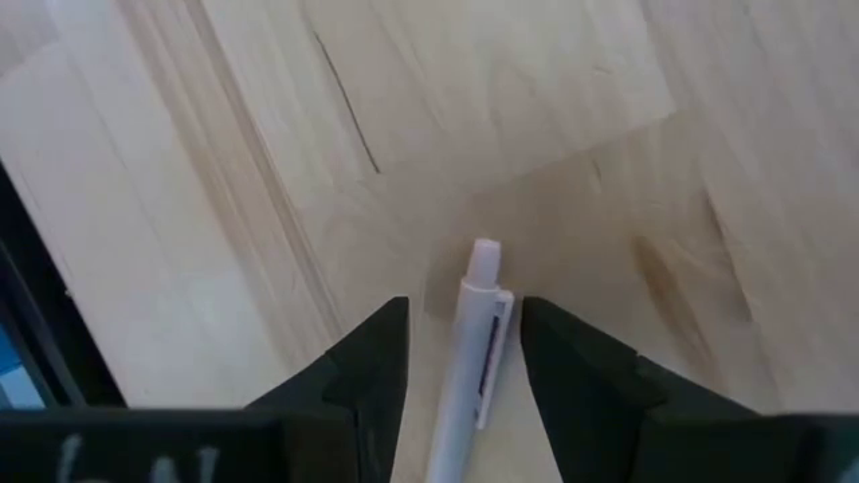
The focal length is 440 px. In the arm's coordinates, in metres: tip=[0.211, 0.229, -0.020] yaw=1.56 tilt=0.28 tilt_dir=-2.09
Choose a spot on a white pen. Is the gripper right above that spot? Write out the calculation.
White pen: at (477, 342)
Spot straight below the gripper: (469, 314)
Gap right in the image: about 0.004 m
Gap up in the image: about -0.002 m
Image right, in the arm's axes = (cos(yaw), sin(yaw)) = (cos(1.56), sin(1.56)) = (0.011, 1.000)
Image up, in the arm's axes = (-sin(yaw), cos(yaw)) = (-1.000, 0.011)
Move = gap right * image right + gap up * image up = 0.004 * (0.011, 1.000) + (-0.002) * (-1.000, 0.011) = (0.002, 0.004) m
Target = tip + move = (0.211, 0.229) + (0.002, 0.004) = (0.213, 0.233) m
Distance to move = sqrt(0.002^2 + 0.004^2) = 0.004 m
Lined up (within 0.02 m)? 0.004 < 0.02, so yes
